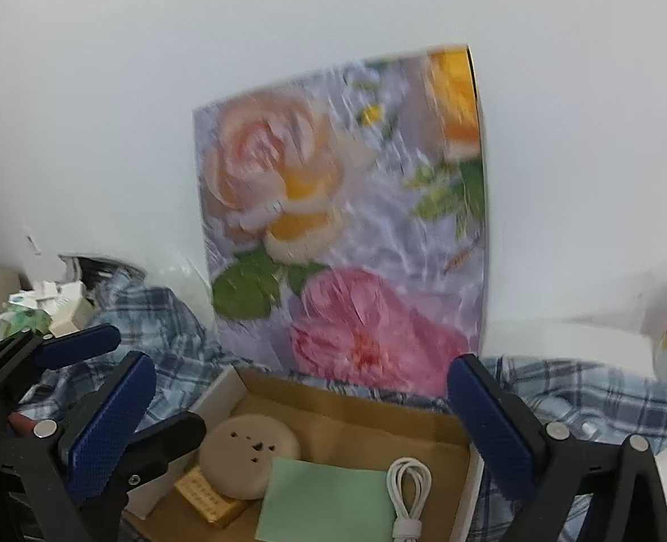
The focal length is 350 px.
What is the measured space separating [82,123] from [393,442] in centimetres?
65.6

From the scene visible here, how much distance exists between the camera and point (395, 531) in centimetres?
18.8

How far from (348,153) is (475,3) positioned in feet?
0.635

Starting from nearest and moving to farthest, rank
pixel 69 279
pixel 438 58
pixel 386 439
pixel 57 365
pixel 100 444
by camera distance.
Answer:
pixel 100 444 < pixel 57 365 < pixel 438 58 < pixel 386 439 < pixel 69 279

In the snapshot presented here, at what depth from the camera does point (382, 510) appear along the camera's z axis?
0.673ft

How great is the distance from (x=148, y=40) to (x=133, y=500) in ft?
1.713

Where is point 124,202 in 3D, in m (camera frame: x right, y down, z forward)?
(-0.349, -0.113, 0.499)

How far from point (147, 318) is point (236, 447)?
261 millimetres

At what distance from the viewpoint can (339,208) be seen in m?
0.299

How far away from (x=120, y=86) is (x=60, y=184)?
329 millimetres

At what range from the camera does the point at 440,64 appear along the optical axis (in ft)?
0.749

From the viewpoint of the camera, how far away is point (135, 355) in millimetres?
95

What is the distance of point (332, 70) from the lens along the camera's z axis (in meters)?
0.268

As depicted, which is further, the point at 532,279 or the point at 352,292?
the point at 532,279

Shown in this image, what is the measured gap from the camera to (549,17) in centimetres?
20.5

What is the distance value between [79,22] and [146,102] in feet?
0.792

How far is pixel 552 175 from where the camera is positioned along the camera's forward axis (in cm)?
28.4

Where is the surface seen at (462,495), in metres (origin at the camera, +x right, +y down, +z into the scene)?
(0.100, 0.166, 0.206)

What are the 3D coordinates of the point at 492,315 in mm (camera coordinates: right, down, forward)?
(191, 55, 384)

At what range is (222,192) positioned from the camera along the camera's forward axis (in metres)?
0.353

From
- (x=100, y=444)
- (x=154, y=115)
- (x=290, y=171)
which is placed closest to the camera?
(x=100, y=444)

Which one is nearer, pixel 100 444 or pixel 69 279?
pixel 100 444
